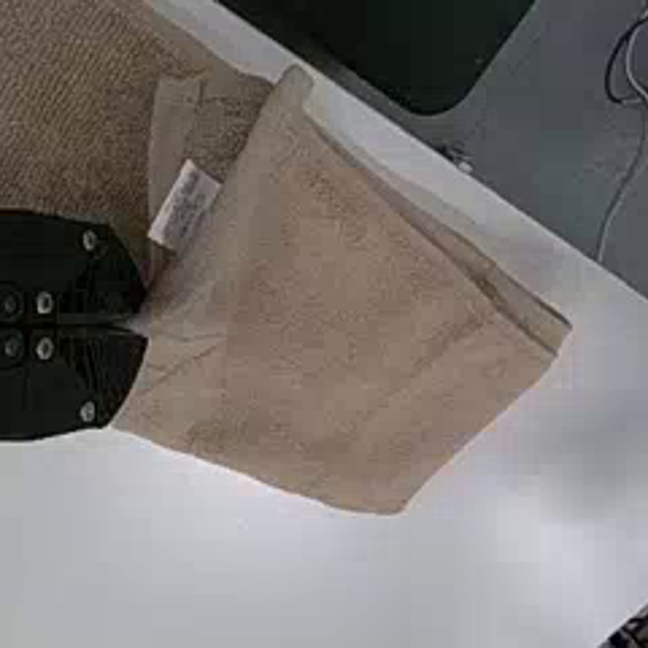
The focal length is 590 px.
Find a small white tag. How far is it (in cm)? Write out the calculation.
Position in the image: (193, 193)
Endpoints: (165, 246), (204, 173)
Size in the image = √((204 − 165)² + (246 − 173)²) = 83 px
True size ≈ 3.3 cm
Distance from the camera = focal length × true size ÷ size in the image = 590 × 3.3 ÷ 83 = 23.5 cm
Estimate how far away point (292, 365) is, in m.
0.31
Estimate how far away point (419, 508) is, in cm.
45.2
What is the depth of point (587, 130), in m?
1.28
